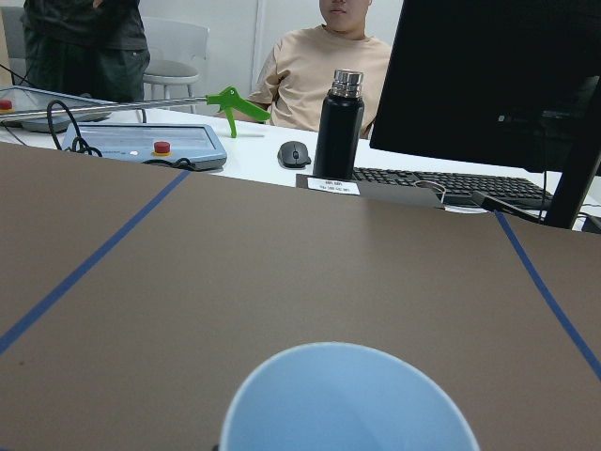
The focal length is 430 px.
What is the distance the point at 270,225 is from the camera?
458mm

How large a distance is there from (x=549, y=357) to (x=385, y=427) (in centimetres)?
21.2

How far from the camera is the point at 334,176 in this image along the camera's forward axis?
0.749 meters

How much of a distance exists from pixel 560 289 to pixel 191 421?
358 mm

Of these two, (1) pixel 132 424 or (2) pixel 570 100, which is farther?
(2) pixel 570 100

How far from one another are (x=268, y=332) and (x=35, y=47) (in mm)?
1571

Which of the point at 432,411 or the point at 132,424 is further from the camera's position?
the point at 132,424

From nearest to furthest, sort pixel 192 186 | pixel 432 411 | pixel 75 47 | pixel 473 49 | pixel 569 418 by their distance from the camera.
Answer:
pixel 432 411, pixel 569 418, pixel 192 186, pixel 473 49, pixel 75 47

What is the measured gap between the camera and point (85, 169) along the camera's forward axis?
0.527m

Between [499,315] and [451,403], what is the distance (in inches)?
9.01

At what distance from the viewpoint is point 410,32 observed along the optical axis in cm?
57.6

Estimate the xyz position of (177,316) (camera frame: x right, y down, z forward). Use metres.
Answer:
(-0.089, 0.067, 0.313)

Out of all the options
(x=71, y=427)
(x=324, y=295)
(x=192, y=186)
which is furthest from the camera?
(x=192, y=186)

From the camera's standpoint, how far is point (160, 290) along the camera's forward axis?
1.102 feet

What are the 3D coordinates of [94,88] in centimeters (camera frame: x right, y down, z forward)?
(-71.8, -47.0, 150.6)

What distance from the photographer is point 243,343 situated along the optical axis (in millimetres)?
296

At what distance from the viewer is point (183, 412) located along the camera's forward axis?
24.2 cm

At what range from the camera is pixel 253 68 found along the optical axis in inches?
91.14

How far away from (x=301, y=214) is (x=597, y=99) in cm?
40.8

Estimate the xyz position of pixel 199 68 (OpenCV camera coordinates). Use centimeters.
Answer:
(-53.3, -82.1, 228.4)

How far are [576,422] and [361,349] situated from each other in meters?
0.188

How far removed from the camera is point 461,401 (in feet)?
0.898

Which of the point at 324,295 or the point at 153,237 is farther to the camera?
the point at 153,237
